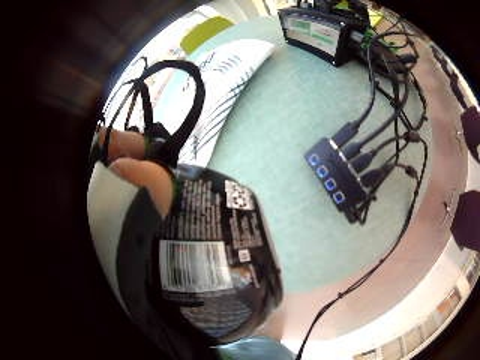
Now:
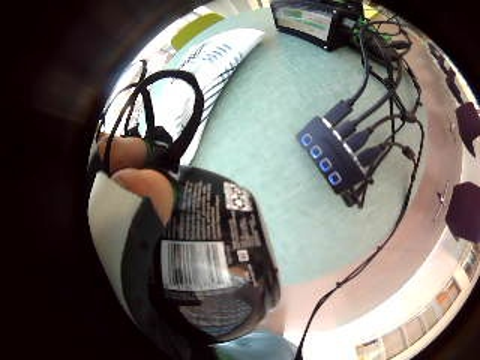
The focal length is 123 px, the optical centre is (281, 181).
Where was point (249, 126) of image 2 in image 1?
[260, 142]
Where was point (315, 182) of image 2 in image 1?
[321, 199]
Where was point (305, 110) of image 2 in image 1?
[313, 129]
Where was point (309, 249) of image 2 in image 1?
[312, 260]
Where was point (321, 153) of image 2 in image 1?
[327, 173]
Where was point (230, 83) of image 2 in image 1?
[241, 97]
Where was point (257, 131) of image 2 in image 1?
[267, 147]
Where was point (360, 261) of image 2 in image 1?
[362, 274]
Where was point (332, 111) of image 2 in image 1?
[339, 133]
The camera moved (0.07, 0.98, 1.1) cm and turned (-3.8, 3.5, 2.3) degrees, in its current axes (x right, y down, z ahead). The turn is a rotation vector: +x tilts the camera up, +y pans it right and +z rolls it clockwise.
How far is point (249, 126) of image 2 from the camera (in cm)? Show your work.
In image 1: (260, 142)
Lens distortion: too large to triangulate
Depth by eye: about 16.2 cm
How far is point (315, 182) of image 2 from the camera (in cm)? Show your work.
In image 1: (321, 199)
Lens distortion: small
Without the rotation = (321, 199) rotated by (3.8, -3.5, -2.3) degrees = (313, 189)
Parallax in y = 189 - 182 = 7 px, too small to triangulate
Depth by eye: about 16.4 cm
